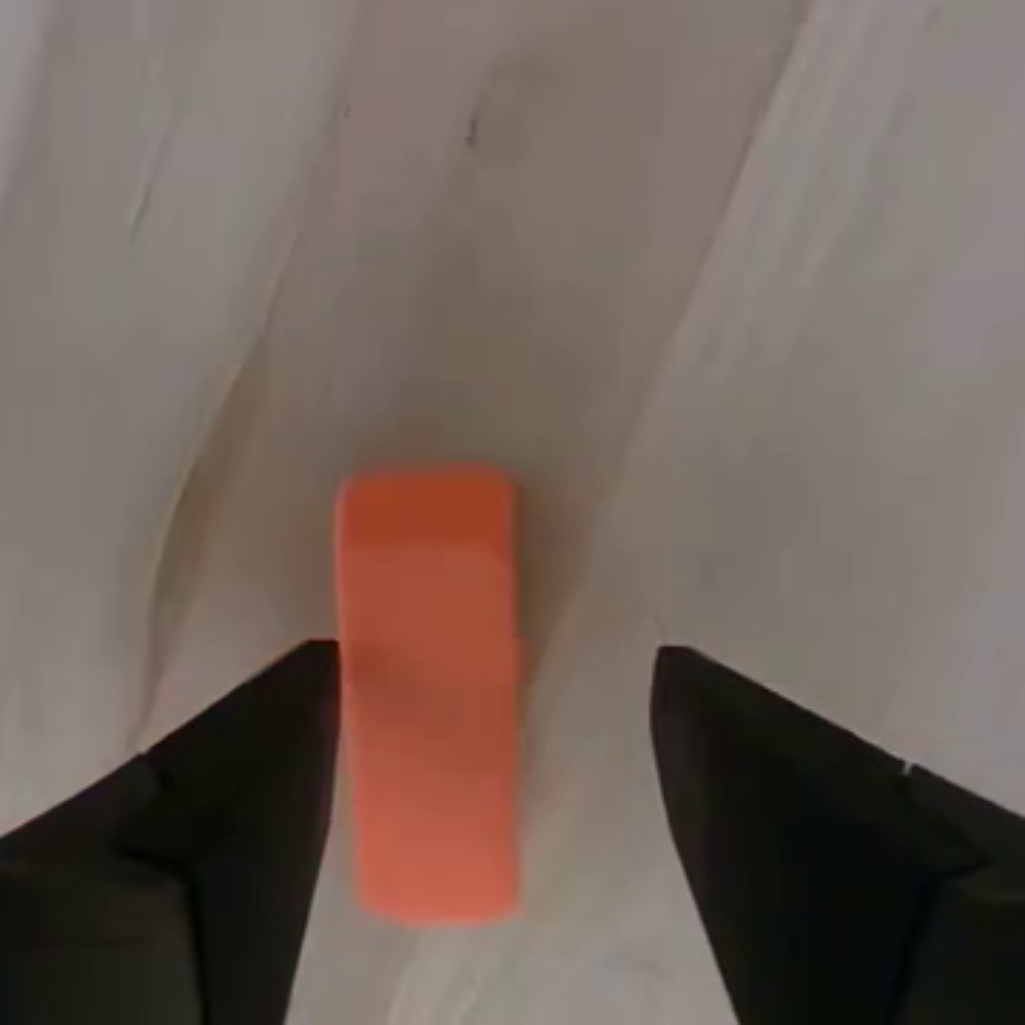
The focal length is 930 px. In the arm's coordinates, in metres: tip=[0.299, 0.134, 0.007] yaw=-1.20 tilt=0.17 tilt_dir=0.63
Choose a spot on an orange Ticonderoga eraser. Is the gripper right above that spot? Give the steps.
Orange Ticonderoga eraser: at (428, 573)
Spot straight below the gripper: (491, 673)
Offset right in the picture ~ -0.007 m
Offset up in the picture ~ 0.012 m
Picture right, in the arm's axes = (cos(yaw), sin(yaw)) = (cos(-1.20), sin(-1.20)) = (0.362, -0.932)
Picture up, in the arm's axes = (-sin(yaw), cos(yaw)) = (0.932, 0.362)
Move = offset right * picture right + offset up * picture up = -0.007 * (0.362, -0.932) + 0.012 * (0.932, 0.362) = (0.009, 0.011) m
Goal = tip + move = (0.299, 0.134) + (0.009, 0.011) = (0.308, 0.145) m
Distance to move = sqrt(0.009**2 + 0.011**2) = 0.014 m
Lined up (within 0.02 m)? 0.014 < 0.02, so yes
